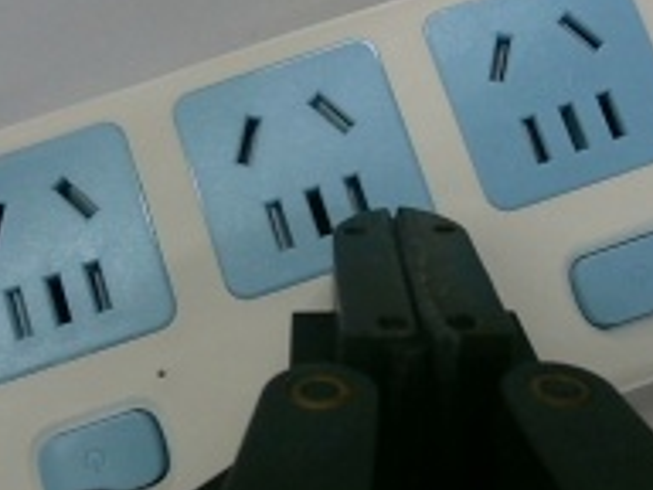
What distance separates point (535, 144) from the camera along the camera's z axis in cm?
11.5

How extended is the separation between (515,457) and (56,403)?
0.239 feet

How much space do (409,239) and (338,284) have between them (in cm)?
1.2

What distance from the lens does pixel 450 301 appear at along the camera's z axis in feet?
0.26

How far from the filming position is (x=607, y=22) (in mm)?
117

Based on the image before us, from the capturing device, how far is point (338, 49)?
0.384 ft

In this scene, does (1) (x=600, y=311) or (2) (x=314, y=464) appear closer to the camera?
(2) (x=314, y=464)

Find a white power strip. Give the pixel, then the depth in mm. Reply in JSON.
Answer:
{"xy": [294, 273], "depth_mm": 113}

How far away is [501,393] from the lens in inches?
2.76

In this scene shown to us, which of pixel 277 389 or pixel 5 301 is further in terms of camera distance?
pixel 5 301

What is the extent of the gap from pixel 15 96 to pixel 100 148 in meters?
0.04

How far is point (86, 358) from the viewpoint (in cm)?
11.2

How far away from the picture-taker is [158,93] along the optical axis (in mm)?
117

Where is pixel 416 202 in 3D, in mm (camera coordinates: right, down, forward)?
(14, -7, 114)

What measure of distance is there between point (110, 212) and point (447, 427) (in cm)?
6.4

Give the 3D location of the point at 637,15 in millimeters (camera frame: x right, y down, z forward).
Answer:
(50, -37, 117)

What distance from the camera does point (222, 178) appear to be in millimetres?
115

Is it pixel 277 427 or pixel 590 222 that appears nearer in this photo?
pixel 277 427
